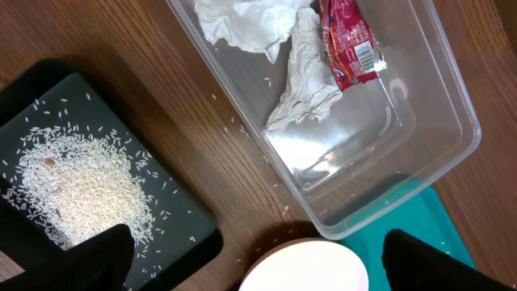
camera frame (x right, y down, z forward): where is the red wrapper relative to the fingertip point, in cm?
(9.5, -14.3, 18.5)

